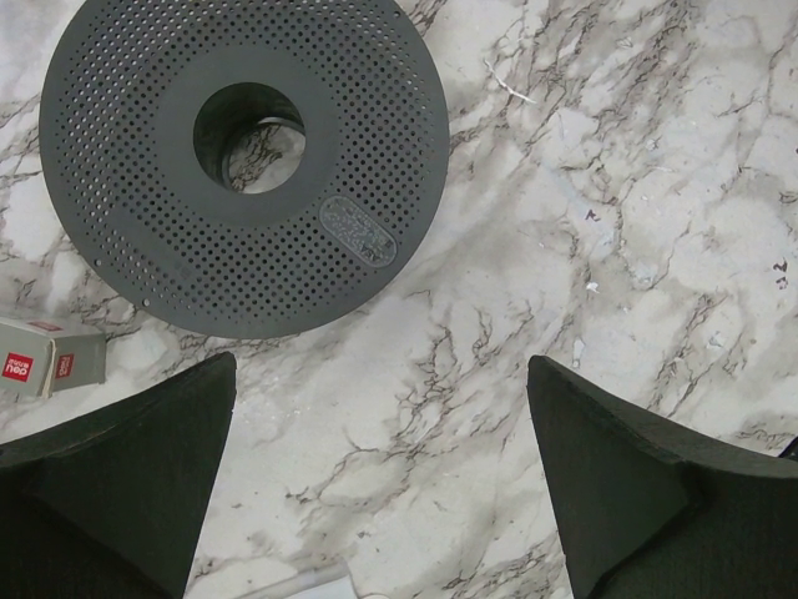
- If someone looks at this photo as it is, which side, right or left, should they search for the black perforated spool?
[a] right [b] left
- b
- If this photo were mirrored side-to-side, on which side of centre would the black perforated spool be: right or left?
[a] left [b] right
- b
